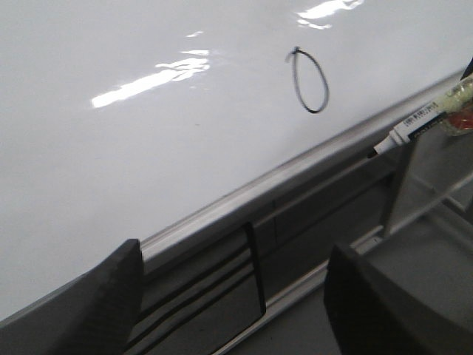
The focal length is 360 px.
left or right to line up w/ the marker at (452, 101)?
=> Right!
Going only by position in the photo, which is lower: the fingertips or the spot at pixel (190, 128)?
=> The fingertips.
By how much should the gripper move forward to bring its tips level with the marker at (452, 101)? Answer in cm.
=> Roughly 14 cm.
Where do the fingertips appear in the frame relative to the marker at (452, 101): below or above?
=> Below.
